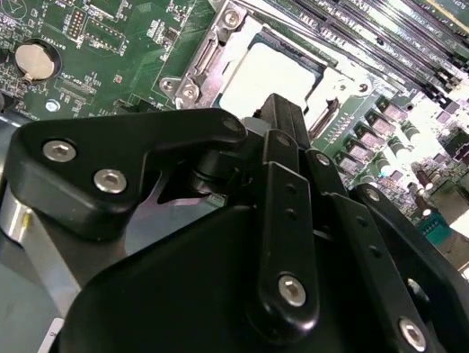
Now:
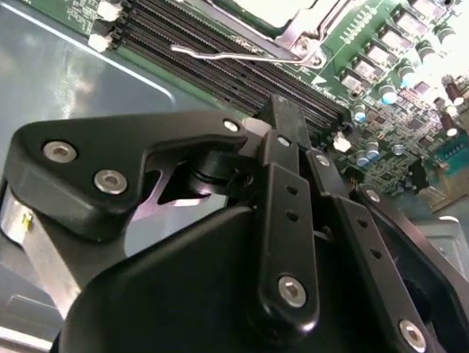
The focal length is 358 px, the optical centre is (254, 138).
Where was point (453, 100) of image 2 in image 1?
[424, 185]
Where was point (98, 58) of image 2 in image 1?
hidden
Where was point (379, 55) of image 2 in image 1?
[359, 152]
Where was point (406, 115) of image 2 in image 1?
hidden
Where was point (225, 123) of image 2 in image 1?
on the gripper
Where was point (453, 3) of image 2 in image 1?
[414, 108]
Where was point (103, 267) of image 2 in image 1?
on the gripper
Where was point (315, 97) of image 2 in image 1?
hidden
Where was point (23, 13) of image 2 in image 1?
hidden
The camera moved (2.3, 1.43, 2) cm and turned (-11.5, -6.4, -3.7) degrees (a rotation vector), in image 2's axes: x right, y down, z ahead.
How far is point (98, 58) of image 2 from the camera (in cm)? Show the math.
Same point in image 1: hidden, so can't triangulate
Estimated depth ≈ 20.6 cm
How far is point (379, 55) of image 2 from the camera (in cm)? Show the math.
Same point in image 1: (359, 152)
Lens distortion: small
Corrected for the turn = (359, 152) rotated by (11.5, 6.4, 3.7) degrees = (407, 87)
Parallax in y = 87 − 55 = 32 px
Pixels from centre = 87 − 138 = -51 px
Depth = (focal length × move down − pixels from centre × move ahead) ÷ parallax = (358 × 1.43 − (-51) × 2) ÷ 32 = (511.94 − (-102)) ÷ 32 = 613.94 ÷ 32 = 19.2 cm
